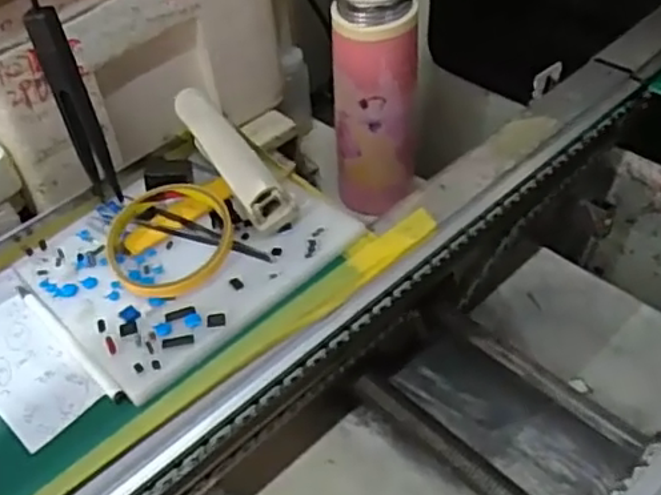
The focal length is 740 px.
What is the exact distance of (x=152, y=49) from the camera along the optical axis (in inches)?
22.05

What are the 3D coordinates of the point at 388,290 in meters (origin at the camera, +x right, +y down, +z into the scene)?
(0.036, 0.027, 0.480)

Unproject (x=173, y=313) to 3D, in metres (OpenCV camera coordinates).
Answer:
(-0.096, 0.041, 0.450)

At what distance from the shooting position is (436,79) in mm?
748

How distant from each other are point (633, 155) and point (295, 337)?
0.360 meters

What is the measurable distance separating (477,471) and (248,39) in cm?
37.5

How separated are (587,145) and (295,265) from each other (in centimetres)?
25.3

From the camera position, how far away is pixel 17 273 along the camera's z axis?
482 mm

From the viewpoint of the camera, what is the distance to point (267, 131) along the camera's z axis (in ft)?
2.194

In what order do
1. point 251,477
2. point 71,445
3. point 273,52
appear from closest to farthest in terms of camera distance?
point 71,445 → point 251,477 → point 273,52

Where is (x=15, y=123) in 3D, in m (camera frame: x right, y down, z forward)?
(-0.225, -0.089, 0.508)

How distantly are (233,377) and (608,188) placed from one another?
408 mm

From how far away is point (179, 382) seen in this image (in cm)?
42.2

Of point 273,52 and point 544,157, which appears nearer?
point 544,157

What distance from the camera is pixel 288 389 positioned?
1.459 ft

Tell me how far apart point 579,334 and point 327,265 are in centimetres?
21.6

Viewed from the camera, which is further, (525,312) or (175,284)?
(525,312)

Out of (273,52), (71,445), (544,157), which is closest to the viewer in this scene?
(71,445)

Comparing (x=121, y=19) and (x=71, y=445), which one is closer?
(x=71, y=445)

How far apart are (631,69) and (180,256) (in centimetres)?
38.3

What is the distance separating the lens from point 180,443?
0.409 meters

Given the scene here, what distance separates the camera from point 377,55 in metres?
0.559

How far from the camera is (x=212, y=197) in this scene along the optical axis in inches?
19.31
